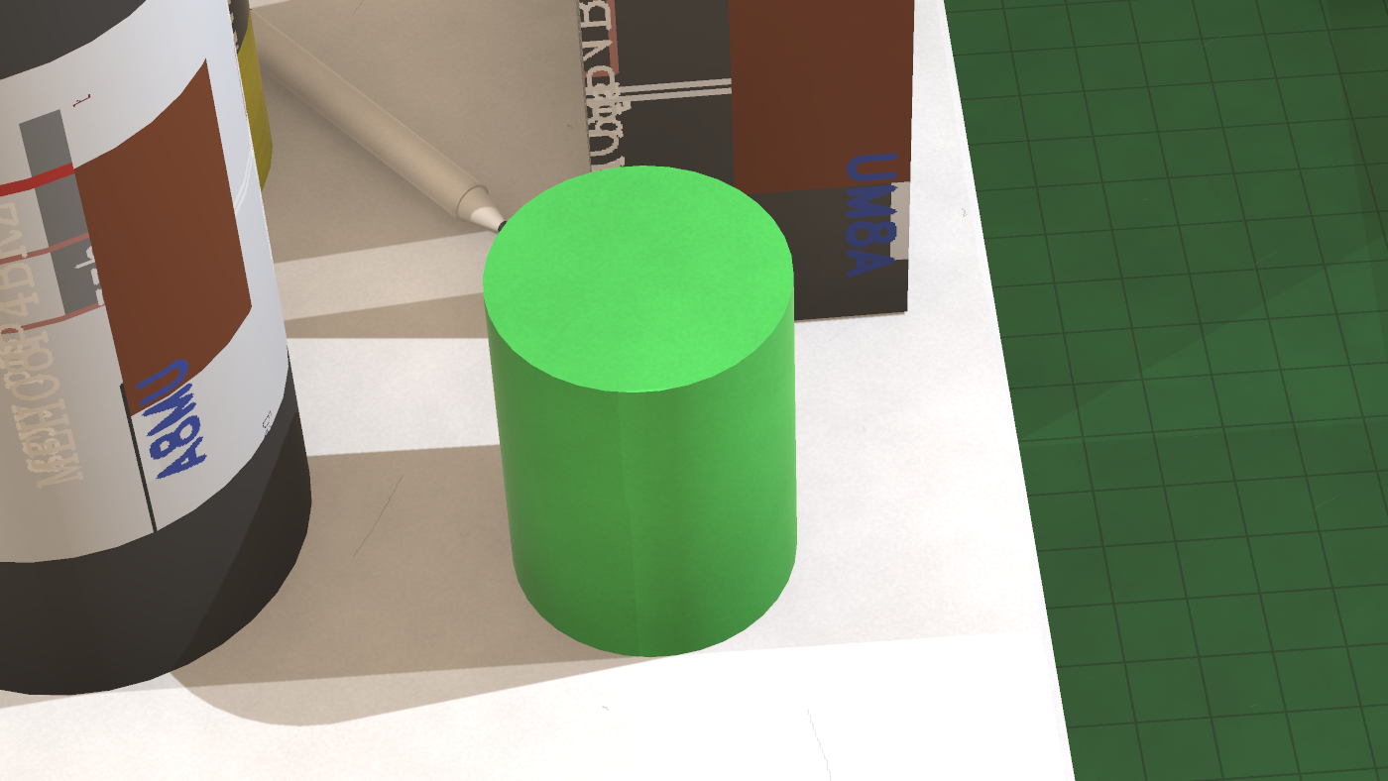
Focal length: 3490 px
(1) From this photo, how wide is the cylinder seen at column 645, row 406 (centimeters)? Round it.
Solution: 5
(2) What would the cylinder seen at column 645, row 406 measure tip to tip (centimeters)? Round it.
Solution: 9
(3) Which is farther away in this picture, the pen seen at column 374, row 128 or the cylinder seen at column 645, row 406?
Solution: pen
